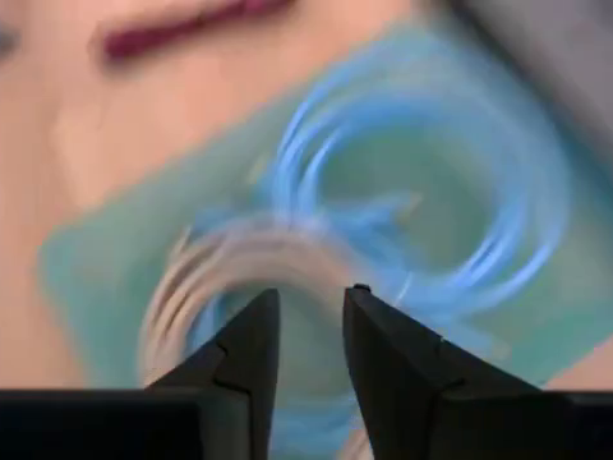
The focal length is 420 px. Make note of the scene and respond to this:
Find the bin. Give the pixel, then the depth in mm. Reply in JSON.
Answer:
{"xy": [90, 270], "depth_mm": 261}

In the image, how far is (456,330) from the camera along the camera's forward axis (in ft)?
0.799

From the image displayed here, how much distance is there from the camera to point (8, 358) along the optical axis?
0.243 m

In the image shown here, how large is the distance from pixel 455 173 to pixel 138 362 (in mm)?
234

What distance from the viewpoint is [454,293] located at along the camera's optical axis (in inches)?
9.78

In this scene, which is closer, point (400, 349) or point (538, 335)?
point (400, 349)

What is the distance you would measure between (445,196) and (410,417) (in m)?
0.226

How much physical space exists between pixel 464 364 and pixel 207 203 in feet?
0.758

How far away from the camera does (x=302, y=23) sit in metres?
0.325

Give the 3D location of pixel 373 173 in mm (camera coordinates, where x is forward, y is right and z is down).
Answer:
(282, 44, -38)

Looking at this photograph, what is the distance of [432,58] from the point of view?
1.022 ft

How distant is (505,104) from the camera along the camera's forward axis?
29.6 cm

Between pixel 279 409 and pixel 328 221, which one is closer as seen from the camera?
pixel 279 409

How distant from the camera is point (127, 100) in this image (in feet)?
1.001

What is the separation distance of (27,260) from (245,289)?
0.155 metres

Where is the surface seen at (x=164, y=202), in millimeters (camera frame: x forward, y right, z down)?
(277, -98, -19)

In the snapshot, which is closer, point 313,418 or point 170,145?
point 313,418

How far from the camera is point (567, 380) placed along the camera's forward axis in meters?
0.239
